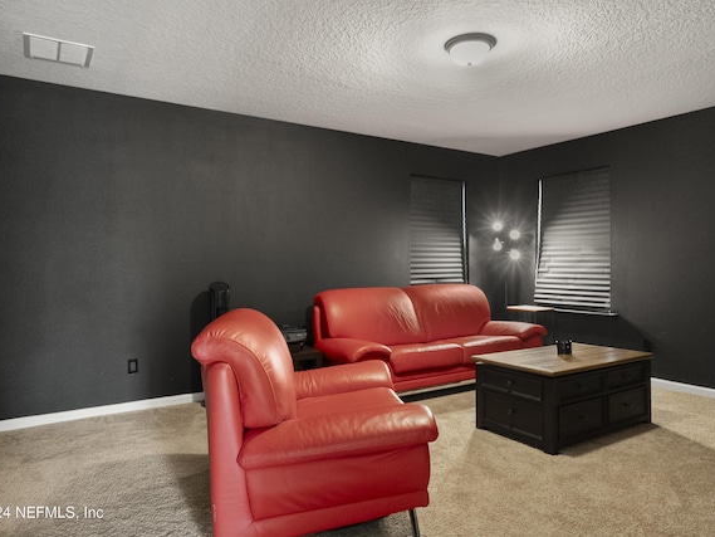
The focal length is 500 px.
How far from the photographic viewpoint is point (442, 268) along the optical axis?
6.16 m

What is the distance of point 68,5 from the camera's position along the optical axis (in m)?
2.81

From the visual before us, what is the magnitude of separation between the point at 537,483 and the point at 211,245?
3299 mm

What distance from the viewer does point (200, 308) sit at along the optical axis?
4.54m

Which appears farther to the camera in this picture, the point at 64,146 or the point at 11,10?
the point at 64,146

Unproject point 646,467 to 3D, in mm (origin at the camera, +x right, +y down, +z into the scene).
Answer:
(1675, 1150, 2871)

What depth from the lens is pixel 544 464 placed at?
294 cm

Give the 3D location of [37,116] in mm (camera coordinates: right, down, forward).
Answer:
(-2471, -1174, 3915)

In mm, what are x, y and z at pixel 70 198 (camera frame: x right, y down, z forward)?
(-2273, -559, 4023)

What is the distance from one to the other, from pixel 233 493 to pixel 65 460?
1.85 m

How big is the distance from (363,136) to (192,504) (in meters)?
4.12

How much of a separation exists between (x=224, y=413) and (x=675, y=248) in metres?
4.66

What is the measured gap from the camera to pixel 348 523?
6.64 feet

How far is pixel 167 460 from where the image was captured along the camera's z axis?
3079 millimetres

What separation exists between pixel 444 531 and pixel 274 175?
3.65 meters

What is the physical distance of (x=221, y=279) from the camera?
465cm

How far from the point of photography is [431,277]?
19.8ft

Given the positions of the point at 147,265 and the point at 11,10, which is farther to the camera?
the point at 147,265

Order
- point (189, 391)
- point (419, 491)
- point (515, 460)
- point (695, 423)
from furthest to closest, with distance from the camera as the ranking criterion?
1. point (189, 391)
2. point (695, 423)
3. point (515, 460)
4. point (419, 491)

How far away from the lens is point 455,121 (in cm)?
509

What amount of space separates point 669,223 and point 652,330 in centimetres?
107

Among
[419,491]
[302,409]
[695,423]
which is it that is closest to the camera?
[419,491]

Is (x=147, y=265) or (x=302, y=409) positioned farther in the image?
(x=147, y=265)
